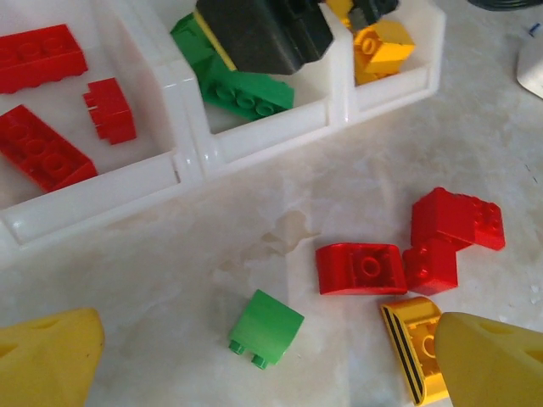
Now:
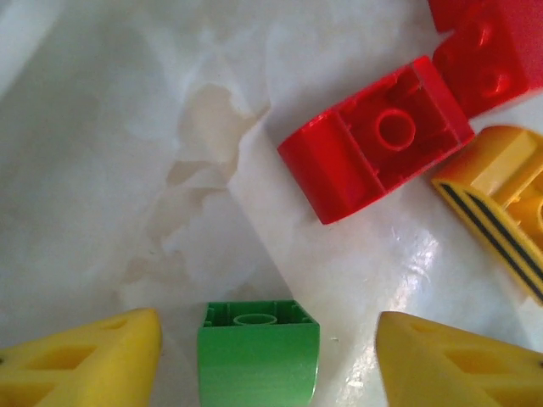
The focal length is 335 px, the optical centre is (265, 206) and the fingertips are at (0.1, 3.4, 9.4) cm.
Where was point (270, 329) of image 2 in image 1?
[281, 307]
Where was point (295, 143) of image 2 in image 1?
[324, 251]
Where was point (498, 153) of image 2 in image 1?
[415, 304]
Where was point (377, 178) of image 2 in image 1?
[354, 280]
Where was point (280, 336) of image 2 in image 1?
[282, 313]
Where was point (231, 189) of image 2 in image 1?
[286, 257]
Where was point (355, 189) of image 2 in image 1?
[342, 281]
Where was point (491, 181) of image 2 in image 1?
[407, 314]
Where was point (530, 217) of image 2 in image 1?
[419, 340]
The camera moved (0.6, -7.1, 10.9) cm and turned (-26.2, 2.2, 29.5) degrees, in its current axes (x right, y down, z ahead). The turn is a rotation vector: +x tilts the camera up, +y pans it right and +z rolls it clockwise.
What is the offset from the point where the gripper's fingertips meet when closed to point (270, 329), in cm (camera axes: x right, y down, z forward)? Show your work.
Match in image 1: (281, 307)
Lens distortion: small
Corrected for the turn = (281, 307) rotated by (26.2, -2.2, -29.5) degrees = (276, 140)
Shift in y = 140 − 329 = -189 px
Pixels from centre = 140 − 206 = -66 px
Depth = (focal length × move down − pixels from centre × move ahead) / shift = (335 × (-7.1) − (-66) × 10.9) / (-189) = (-2378.5 − (-719.4)) / (-189) = -1659.1 / (-189) = 8.8 cm
Right of the camera = (x − centre x) × depth / focal length = (270 − 265) × 8.8 / 335 = 0.1 cm
Down from the camera = (y − centre y) × depth / focal length = (329 − 206) × 8.8 / 335 = 3.2 cm
Offset = (right, down, depth) − fingertips = (0.1, 3.2, 8.8) − (0.1, 3.4, 9.4) = (0.0, -0.2, -0.6) cm
Is that point where the fingertips would close? yes
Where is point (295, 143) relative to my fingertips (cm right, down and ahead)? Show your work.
Match in image 1: (324, 251)
Lens distortion: small
Corrected for the turn = (324, 251) rotated by (26.2, -2.2, -29.5) degrees = (289, 66)
Shift in y = 66 − 143 = -77 px
Pixels from centre = 66 − 206 = -140 px
Depth = (focal length × move down − pixels from centre × move ahead) / shift = (335 × (-7.1) − (-140) × 10.9) / (-77) = (-2378.5 − (-1526)) / (-77) = -852.5 / (-77) = 11.1 cm
Right of the camera = (x − centre x) × depth / focal length = (295 − 265) × 11.1 / 335 = 1.0 cm
Down from the camera = (y − centre y) × depth / focal length = (143 − 206) × 11.1 / 335 = -2.1 cm
Offset = (right, down, depth) − fingertips = (1.0, -2.1, 11.1) − (0.1, 3.4, 9.4) = (0.9, -5.5, 1.7) cm
Is that point where the fingertips would close? no
